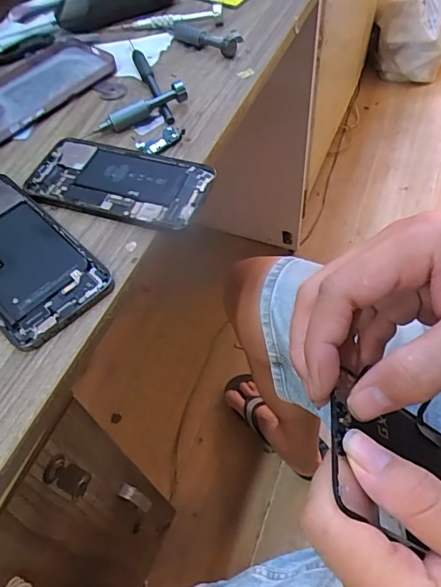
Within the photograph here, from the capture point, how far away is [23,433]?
10.34 inches

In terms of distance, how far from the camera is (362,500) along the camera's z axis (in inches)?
7.36

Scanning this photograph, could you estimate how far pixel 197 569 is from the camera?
844mm

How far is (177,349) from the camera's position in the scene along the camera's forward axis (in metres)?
1.15

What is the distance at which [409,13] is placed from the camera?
1574 mm

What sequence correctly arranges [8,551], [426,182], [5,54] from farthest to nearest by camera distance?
[426,182]
[5,54]
[8,551]

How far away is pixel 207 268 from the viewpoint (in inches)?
48.73

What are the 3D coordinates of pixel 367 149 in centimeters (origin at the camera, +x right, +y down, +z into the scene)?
(48.9, -47.9, 152.1)

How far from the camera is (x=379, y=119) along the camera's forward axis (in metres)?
1.49

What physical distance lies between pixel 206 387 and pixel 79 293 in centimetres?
82.1

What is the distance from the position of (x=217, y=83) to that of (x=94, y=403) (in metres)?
0.81

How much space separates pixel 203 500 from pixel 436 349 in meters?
0.84

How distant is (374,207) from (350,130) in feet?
0.99

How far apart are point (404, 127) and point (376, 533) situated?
1.59m

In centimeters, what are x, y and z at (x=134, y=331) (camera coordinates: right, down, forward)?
(-21.3, 9.3, 113.4)

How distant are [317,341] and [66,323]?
6.71 inches

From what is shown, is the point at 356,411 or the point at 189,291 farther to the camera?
the point at 189,291

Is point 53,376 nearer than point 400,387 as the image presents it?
No

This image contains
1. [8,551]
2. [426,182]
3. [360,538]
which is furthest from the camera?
[426,182]

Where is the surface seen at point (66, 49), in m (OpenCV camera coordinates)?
(-0.167, -0.265, 0.496)

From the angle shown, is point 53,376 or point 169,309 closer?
point 53,376

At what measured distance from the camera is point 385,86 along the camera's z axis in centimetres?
147.9

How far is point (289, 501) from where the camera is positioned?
91.5cm
